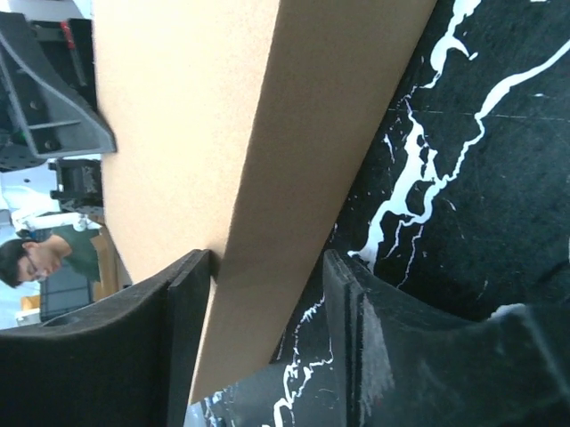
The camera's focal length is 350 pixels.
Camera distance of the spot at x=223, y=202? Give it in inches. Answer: 5.4in
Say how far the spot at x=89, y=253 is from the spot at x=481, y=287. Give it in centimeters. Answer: 194.2cm
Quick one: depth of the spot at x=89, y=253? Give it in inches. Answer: 68.5in
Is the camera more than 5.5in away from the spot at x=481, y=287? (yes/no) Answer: no
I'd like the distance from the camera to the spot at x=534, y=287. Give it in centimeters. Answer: 9.5cm
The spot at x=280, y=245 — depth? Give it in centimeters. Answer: 16.0cm
